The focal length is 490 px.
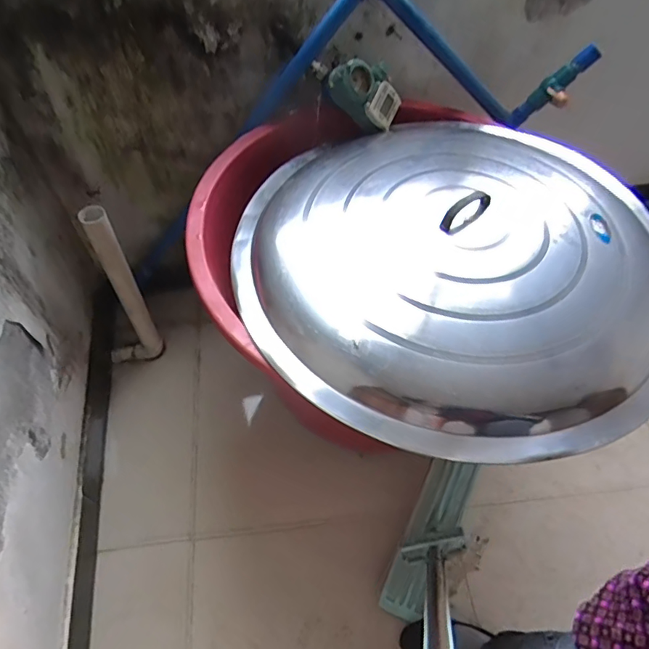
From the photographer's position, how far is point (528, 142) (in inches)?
38.07

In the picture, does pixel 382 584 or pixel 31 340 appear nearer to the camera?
pixel 31 340

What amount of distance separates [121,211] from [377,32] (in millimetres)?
696

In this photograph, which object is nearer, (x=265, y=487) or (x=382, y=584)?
(x=382, y=584)

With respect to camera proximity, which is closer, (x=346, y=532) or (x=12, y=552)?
(x=12, y=552)

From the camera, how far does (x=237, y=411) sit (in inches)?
55.62

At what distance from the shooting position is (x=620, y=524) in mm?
1149

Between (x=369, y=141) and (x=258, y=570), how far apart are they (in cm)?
93.7

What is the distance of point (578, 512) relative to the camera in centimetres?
115.5

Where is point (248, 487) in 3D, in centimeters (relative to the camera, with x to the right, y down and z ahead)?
(-19.1, 41.0, 122.7)

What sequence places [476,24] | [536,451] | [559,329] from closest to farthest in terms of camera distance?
[536,451], [559,329], [476,24]

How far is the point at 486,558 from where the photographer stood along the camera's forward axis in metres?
1.089

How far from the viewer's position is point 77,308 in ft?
3.850

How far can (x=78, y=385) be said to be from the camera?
3.647ft

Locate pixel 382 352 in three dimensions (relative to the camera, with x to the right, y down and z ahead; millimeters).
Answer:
(79, 38, 665)

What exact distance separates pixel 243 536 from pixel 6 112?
3.271 ft

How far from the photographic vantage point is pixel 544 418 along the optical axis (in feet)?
2.195

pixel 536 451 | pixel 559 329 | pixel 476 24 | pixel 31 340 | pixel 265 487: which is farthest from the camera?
pixel 265 487

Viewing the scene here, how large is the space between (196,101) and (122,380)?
28.49 inches

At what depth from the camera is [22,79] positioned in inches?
35.11

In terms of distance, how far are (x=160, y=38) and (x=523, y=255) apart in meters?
0.770

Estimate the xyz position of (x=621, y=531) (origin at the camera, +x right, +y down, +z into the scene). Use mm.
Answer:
(695, 485, 1141)

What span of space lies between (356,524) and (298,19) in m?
1.074
